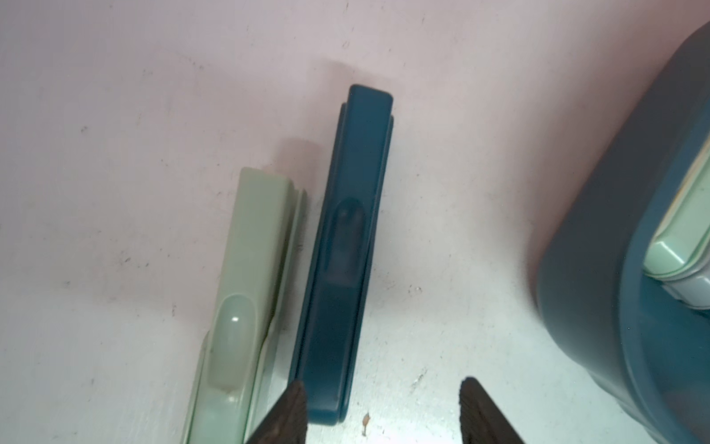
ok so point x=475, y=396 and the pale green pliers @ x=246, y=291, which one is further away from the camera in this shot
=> the pale green pliers @ x=246, y=291
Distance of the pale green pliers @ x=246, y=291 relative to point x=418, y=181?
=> 102 millimetres
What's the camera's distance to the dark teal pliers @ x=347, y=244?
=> 129 millimetres
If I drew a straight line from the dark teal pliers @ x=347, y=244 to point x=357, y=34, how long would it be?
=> 115 millimetres
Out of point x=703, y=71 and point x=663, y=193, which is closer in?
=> point x=663, y=193
